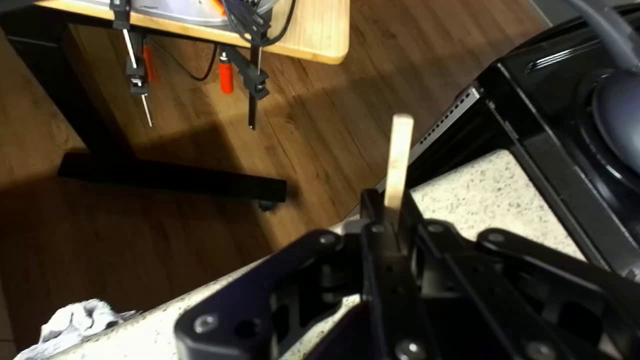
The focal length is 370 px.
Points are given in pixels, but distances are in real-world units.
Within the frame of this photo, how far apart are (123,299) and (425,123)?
1.266 m

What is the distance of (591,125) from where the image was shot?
0.437m

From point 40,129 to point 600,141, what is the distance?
1.436 m

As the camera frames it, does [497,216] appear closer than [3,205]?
Yes

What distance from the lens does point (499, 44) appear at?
1.883 metres

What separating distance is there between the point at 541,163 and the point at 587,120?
74 mm

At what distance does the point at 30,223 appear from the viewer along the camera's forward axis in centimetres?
104.5

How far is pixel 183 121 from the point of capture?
1.306 metres

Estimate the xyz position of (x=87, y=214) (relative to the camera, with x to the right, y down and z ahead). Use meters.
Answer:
(-0.702, 0.101, 1.097)

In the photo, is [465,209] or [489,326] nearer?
[489,326]

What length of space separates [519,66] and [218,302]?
48.6 cm

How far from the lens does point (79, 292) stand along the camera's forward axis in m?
1.005

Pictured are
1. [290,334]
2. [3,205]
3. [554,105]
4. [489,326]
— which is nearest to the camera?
[489,326]

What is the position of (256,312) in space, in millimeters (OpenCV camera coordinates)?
(-16, 32, 89)

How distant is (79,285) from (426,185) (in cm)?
102.8

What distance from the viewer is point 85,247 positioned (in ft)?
3.467

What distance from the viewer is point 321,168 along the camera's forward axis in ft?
4.457

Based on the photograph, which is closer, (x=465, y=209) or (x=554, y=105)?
(x=465, y=209)

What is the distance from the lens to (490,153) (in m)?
0.463

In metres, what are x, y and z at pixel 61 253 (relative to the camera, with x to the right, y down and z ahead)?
(-0.735, 0.205, 1.033)

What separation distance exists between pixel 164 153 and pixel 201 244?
0.343 meters

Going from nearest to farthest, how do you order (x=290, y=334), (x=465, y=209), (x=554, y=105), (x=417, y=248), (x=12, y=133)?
(x=290, y=334), (x=417, y=248), (x=465, y=209), (x=554, y=105), (x=12, y=133)

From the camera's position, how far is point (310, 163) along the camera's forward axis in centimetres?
135.5
